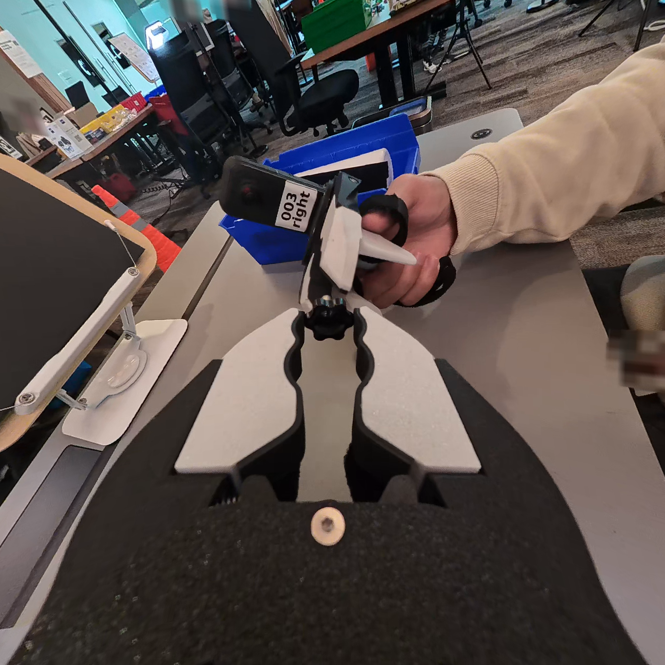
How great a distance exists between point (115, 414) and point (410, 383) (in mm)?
512

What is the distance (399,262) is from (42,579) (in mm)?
516

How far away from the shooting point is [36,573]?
0.327 metres

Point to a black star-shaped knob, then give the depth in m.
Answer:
(327, 325), 0.129 m

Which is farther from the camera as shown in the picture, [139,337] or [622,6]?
[622,6]

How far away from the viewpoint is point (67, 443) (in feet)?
1.448

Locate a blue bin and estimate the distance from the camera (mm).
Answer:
[273,245], 472 mm

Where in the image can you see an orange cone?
(144,230)

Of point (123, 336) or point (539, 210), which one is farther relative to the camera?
point (123, 336)

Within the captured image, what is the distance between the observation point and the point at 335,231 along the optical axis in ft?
0.502

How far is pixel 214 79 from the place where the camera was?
2681 mm

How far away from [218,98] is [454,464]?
3742 millimetres

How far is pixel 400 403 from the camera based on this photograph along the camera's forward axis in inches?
3.06

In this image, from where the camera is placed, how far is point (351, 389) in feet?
1.034

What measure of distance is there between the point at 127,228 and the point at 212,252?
0.221 metres

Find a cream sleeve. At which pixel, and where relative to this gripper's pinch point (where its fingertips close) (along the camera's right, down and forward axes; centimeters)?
(557,162), offset (20.4, -14.3, 10.8)

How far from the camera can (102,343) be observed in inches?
78.91

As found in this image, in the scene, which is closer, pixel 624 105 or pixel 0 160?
pixel 624 105

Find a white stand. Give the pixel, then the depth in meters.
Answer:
(111,361), 0.521 meters

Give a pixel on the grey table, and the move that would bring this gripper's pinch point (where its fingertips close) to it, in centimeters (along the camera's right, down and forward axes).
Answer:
[504,342], offset (17.5, 1.9, 13.9)

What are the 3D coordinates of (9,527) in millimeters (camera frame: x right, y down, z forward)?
(-445, 268, 384)

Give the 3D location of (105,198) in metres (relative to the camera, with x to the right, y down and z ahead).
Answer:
(-1.288, -0.758, 1.583)

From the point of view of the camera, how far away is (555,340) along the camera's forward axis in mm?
266
